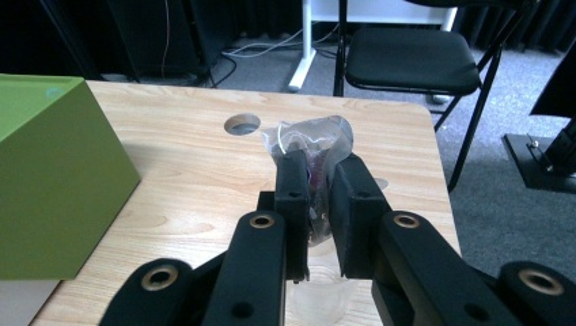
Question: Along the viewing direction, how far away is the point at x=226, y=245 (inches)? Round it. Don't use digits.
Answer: eleven inches

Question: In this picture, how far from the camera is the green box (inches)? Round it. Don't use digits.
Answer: nine inches

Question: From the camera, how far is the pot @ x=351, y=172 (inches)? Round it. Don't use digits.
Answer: not in the image

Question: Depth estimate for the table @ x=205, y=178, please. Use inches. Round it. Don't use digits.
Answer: thirteen inches

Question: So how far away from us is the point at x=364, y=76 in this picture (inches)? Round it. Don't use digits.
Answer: thirty-three inches

